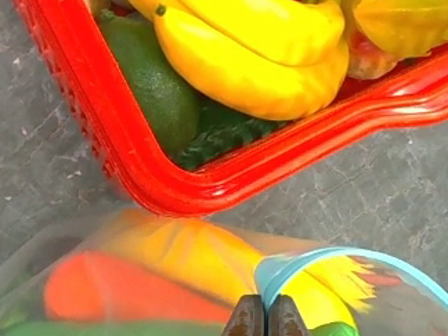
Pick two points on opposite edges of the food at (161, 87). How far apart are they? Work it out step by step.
Physical span ≈ 7.6 cm
Endpoints: (124, 18), (190, 141)
Span in the image = √((190 − 124)² + (141 − 18)²) = 140 px
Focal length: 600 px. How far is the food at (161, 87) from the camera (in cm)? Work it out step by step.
Distance from the camera = focal length × physical span ÷ span in the image = 600 × 7.6 ÷ 140 = 32.6 cm
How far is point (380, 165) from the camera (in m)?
0.488
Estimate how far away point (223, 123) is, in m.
0.388
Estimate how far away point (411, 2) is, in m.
0.355
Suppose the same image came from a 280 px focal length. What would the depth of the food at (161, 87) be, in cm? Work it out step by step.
Distance from the camera = focal length × physical span ÷ span in the image = 280 × 7.6 ÷ 140 = 15.2 cm
